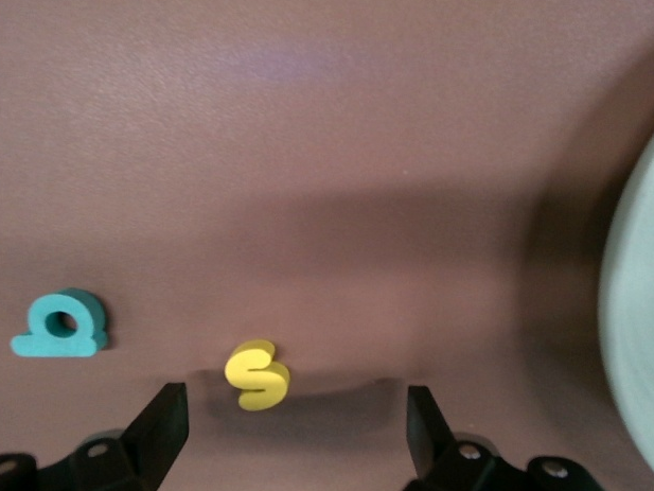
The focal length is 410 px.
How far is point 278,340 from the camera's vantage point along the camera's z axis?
154 millimetres

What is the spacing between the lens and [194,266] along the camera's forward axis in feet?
0.490

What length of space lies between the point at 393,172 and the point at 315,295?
5.2 cm

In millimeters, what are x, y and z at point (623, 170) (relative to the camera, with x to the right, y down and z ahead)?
(99, -25, 135)

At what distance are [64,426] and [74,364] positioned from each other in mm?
29

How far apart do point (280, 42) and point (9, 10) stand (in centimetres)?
8.9

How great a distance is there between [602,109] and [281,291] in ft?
0.405

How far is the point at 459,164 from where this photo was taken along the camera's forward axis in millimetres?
138

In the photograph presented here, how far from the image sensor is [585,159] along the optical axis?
135 mm

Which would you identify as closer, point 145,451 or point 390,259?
point 145,451

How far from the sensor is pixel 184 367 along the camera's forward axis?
6.22 inches

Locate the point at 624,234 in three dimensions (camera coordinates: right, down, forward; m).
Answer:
(0.084, -0.003, 0.115)

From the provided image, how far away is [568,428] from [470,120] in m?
0.123

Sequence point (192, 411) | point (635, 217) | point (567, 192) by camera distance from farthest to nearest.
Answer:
point (192, 411) > point (567, 192) > point (635, 217)

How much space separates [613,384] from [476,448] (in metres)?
0.053

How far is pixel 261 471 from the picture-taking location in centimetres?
16.7

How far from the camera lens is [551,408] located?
15.4 cm

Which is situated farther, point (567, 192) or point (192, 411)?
point (192, 411)

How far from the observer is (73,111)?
13.9 centimetres

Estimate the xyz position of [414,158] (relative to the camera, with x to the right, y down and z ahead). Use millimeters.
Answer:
(30, -29, 138)

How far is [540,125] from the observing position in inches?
5.28

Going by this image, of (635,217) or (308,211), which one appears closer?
(635,217)

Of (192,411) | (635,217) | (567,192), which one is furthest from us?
(192,411)
